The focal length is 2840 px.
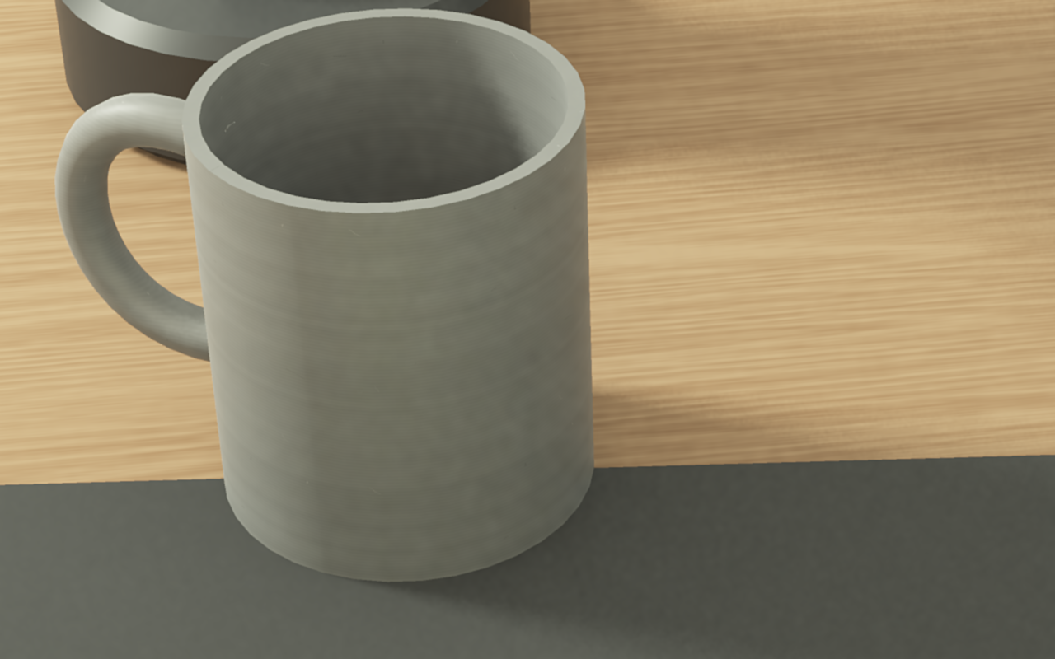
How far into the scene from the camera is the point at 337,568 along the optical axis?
1.700 ft

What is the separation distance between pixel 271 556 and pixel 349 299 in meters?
0.07

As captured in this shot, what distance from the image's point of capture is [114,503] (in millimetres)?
539

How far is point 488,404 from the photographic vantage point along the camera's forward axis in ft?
1.64

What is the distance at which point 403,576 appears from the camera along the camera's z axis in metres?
0.52

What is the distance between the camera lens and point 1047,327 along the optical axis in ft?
1.90

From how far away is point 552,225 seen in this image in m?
0.49

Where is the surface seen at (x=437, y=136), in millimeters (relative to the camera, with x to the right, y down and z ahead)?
(-17, -37, 542)

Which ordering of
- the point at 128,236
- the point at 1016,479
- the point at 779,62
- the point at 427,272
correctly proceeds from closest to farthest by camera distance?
the point at 427,272
the point at 1016,479
the point at 128,236
the point at 779,62

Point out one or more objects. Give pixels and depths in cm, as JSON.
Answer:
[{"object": "mug", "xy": [375, 316], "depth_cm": 48.4}]

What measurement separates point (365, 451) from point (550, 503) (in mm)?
41

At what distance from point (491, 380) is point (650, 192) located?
0.459 ft

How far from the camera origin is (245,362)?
50.3 centimetres

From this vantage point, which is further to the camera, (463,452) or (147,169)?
(147,169)

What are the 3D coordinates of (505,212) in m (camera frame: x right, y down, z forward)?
(-0.004, -0.020, 0.480)

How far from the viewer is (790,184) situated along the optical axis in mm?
628

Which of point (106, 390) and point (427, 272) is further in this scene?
point (106, 390)

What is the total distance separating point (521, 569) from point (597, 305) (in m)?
0.09
